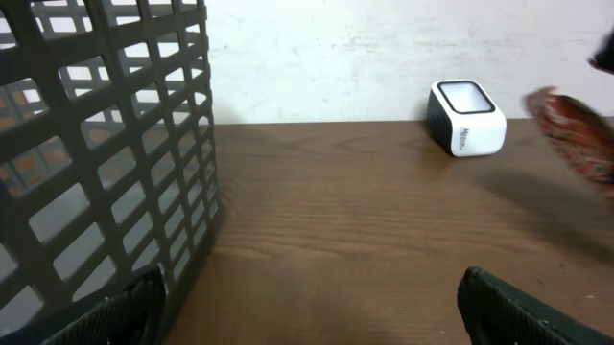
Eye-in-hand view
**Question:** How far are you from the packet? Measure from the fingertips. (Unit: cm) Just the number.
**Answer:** 28.4

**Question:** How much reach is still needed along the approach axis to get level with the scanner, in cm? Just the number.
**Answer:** 37.7

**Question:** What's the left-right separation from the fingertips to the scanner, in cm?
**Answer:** 23.2 to the right

